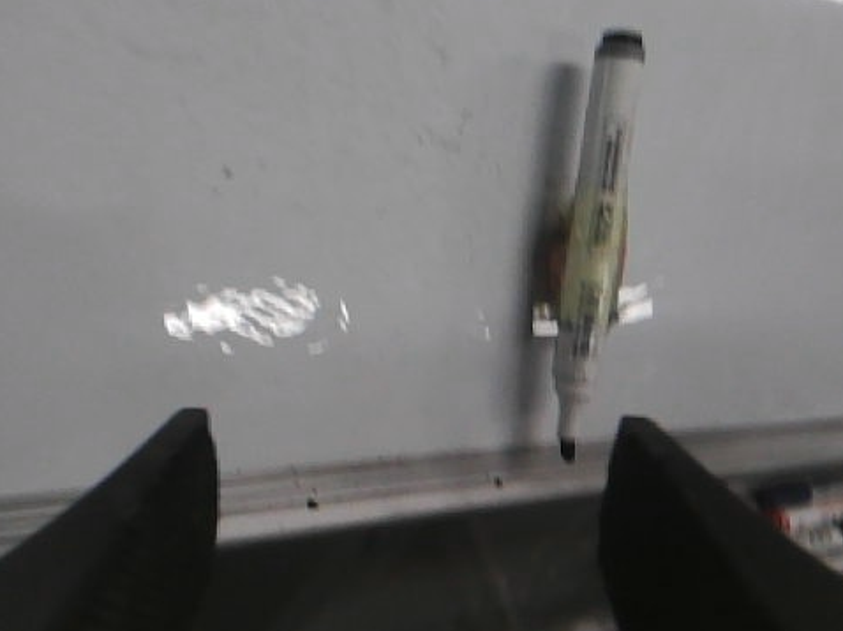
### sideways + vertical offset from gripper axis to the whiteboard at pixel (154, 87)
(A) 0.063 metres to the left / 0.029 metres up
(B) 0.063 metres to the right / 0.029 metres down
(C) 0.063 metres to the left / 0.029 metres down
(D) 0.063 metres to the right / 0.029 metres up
A

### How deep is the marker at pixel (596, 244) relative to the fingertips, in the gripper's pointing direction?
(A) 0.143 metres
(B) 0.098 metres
A

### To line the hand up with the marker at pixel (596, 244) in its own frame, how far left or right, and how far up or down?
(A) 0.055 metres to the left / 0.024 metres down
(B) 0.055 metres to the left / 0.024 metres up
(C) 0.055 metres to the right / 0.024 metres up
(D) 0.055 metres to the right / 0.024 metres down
D

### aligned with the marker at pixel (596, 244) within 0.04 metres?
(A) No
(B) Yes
A

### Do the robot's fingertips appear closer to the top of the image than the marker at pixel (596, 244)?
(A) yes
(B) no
B

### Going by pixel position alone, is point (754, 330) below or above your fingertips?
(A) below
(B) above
B

